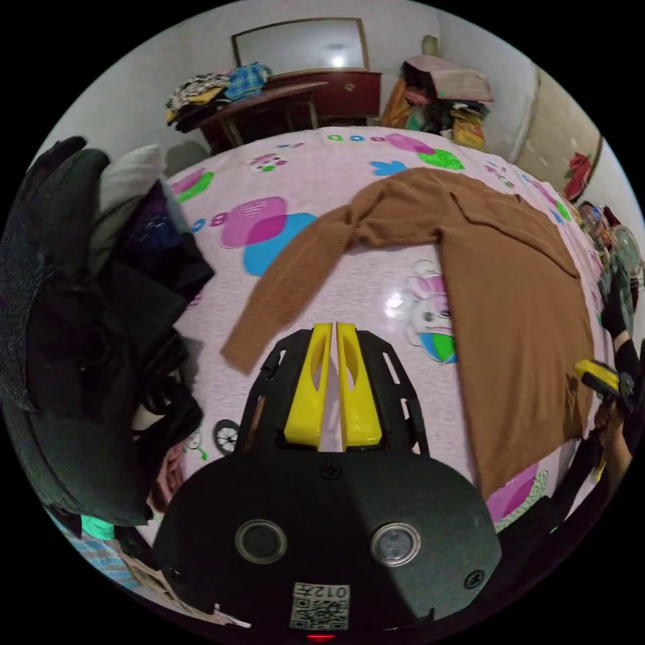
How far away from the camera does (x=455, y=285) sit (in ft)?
0.758

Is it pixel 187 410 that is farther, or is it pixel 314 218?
pixel 314 218

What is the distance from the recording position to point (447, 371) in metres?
0.211

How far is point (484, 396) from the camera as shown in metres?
0.187

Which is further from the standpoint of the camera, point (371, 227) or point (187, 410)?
point (371, 227)

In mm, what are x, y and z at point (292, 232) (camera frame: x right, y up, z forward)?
(-57, 161, 295)

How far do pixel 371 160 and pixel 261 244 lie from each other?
13.51 inches

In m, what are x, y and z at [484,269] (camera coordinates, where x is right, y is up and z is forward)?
(0.253, 0.092, 0.233)

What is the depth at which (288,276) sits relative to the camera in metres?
0.246

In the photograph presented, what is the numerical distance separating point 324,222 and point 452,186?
316mm

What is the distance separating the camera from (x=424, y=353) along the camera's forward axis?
22.1 centimetres

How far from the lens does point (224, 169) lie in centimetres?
40.8

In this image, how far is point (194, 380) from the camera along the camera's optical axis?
245mm

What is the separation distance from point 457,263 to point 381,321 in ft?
0.509

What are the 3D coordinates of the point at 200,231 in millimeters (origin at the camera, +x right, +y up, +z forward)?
(-277, 210, 332)

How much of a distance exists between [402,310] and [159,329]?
292 mm

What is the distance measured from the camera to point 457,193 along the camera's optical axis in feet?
0.916

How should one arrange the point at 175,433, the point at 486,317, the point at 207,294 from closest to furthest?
the point at 175,433
the point at 486,317
the point at 207,294

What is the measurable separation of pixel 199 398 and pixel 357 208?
14.71 inches

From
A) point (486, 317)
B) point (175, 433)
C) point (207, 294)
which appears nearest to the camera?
point (175, 433)

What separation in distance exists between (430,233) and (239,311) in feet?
1.048

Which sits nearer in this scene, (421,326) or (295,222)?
(421,326)

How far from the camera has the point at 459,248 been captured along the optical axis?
241mm
